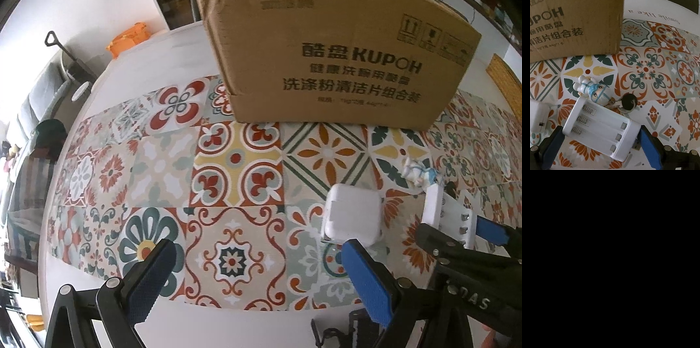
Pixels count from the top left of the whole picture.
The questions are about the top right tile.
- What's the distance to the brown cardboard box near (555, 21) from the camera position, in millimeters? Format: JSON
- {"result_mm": 89}
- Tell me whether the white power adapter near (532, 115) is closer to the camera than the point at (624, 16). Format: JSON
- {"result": true}
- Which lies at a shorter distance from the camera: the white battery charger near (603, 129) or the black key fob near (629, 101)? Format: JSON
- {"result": "white battery charger"}
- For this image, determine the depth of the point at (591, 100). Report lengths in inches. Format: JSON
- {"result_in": 4.8}
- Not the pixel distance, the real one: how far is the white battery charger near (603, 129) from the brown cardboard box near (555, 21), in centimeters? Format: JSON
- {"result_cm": 13.3}
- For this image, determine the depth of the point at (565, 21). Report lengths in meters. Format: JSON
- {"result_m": 0.094}
